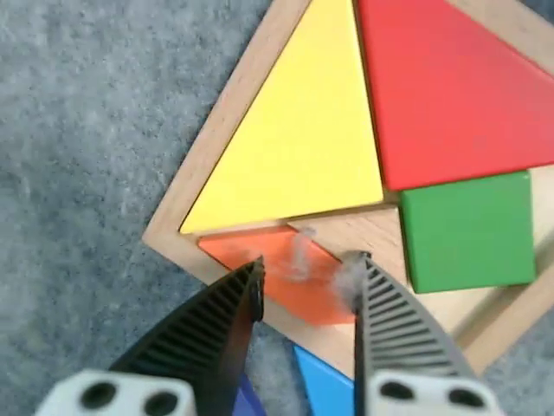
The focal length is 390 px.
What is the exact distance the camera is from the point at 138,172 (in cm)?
14.0

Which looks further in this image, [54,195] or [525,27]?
[54,195]

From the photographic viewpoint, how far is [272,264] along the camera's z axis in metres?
0.130

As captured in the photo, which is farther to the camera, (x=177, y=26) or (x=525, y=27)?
(x=177, y=26)

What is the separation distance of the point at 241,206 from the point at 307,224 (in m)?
0.022

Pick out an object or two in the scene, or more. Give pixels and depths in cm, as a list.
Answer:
- tray (174, 232): 13.4 cm
- yellow triangle (303, 147): 11.8 cm

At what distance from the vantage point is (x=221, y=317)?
10.2cm

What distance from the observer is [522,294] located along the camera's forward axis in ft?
0.397

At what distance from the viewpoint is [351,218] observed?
0.123 meters

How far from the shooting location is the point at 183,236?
134 mm

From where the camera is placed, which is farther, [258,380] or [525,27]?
[258,380]

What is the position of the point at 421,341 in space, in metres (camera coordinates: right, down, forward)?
(0.032, 0.029, 0.086)

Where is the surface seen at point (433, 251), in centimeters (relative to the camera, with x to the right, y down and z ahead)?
(4.8, 1.3, 12.0)

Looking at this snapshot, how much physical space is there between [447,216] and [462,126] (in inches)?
1.02

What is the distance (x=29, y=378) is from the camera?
0.176 m

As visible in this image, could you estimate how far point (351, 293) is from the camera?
0.107m

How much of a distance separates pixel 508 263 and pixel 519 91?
5.0 centimetres

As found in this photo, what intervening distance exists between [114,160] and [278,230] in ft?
0.210
